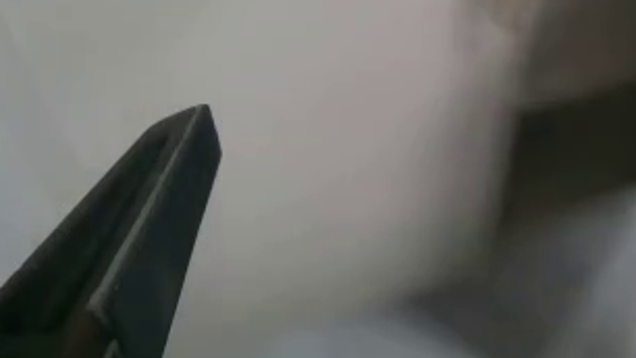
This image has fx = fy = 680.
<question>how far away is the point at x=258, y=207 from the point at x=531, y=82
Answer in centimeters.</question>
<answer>27.9 centimeters</answer>
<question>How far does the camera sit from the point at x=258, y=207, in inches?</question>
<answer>24.9 inches</answer>
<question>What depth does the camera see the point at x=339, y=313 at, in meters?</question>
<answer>0.875 meters</answer>
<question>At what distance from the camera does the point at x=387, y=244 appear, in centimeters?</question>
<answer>76.1 centimeters</answer>
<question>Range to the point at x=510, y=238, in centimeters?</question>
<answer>86.8 centimeters</answer>
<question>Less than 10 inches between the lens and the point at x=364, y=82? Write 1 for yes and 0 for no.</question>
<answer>0</answer>
